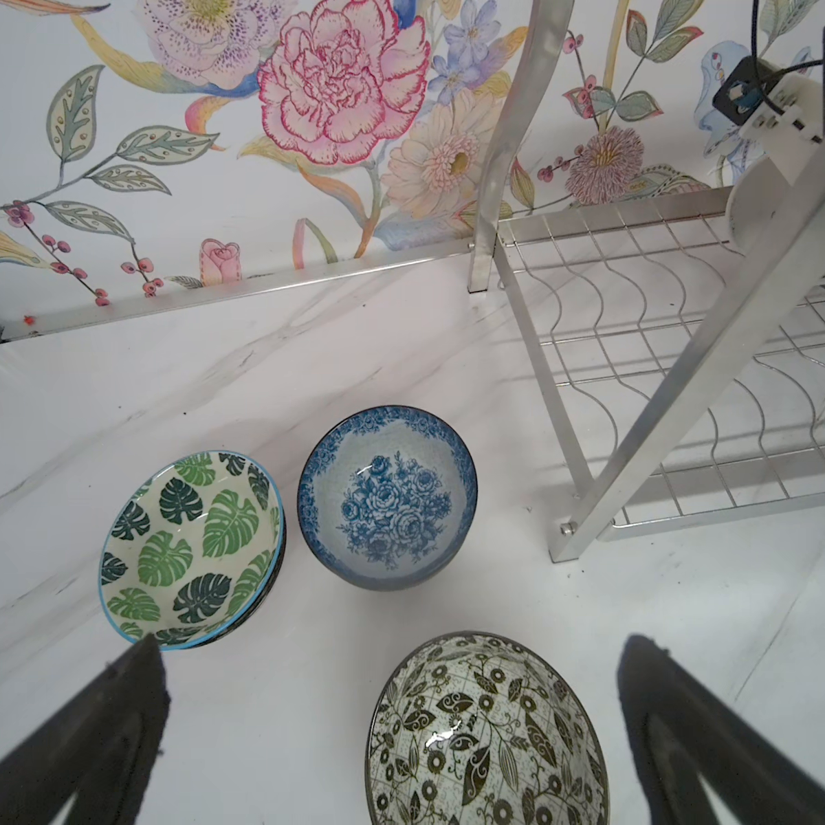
How far sideways must you move the gripper to be aligned with the blue floral bowl at pixel <388, 485>? (Unit: cm) -> left: 0.4 cm
What left/right and up/down correction puts the leaf-patterned bowl at pixel <484, 749> dead ahead of the jaws? (Unit: cm) -> right: 5.3 cm and down: 20.0 cm
Is the leaf-patterned bowl at pixel <484, 749> beyond where the jaws end up after a 20 cm advance along their pointing direction? Yes or no? -> no
How far forward is the blue floral bowl at pixel <388, 485>, measured from the fingertips along where the gripper points? (Unit: cm) -> around 22.0 cm
